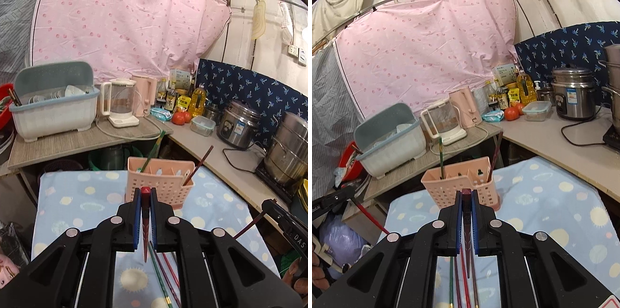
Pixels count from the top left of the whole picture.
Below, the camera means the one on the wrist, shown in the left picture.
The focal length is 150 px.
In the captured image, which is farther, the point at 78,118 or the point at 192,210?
the point at 78,118

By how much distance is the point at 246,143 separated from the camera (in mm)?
791

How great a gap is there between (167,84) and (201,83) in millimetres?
353

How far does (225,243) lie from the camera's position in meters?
0.050

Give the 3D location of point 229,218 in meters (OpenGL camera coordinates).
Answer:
(0.266, -0.223, -0.425)

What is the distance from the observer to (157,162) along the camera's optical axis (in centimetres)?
40.4

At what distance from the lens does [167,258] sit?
29.8 centimetres

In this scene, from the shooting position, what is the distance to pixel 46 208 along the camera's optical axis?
33.0 cm

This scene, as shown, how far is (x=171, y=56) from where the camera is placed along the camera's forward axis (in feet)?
3.150

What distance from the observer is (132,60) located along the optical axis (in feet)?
2.592

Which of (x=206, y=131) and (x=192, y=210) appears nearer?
(x=192, y=210)

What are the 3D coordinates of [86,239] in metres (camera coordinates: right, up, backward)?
(-0.034, -0.043, -0.058)

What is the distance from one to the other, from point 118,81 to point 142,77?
0.168m

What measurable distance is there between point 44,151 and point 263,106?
1.296 meters

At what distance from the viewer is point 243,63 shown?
0.865 m

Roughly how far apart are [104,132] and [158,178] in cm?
39.5

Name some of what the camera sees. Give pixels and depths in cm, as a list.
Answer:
- pink basket [159,182]: 35.9 cm
